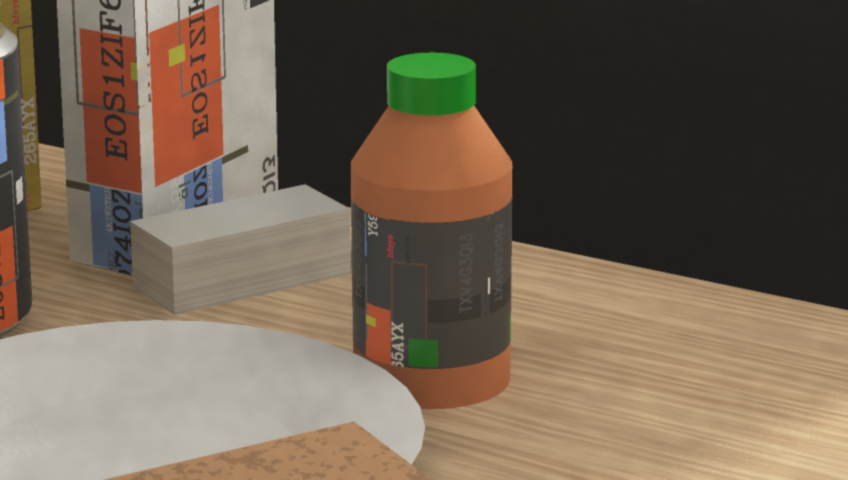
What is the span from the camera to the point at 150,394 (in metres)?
0.955

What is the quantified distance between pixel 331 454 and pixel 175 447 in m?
0.128

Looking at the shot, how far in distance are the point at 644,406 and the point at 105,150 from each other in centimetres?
24.1

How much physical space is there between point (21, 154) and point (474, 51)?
1.252 feet

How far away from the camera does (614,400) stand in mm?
959

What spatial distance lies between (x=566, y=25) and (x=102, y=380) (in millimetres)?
421

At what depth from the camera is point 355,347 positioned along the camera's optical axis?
96.6 centimetres

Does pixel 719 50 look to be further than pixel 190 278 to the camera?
Yes

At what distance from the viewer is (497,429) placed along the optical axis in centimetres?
93.6

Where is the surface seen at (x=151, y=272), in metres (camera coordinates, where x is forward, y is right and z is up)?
(1.043, -0.102, -0.012)

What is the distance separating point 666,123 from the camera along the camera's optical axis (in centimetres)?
129.7

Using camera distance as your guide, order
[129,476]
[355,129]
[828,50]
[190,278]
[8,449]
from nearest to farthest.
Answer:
[129,476] → [8,449] → [190,278] → [828,50] → [355,129]

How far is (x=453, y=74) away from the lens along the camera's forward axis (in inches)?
36.54

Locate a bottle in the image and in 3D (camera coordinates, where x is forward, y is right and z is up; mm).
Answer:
[433,238], at (930, 3, 0)

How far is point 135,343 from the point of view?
38.46 inches

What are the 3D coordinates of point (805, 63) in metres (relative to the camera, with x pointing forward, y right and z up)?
(1.250, 0.172, 0.079)

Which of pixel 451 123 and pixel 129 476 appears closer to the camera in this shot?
pixel 129 476

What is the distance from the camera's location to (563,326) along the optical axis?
102.2 cm
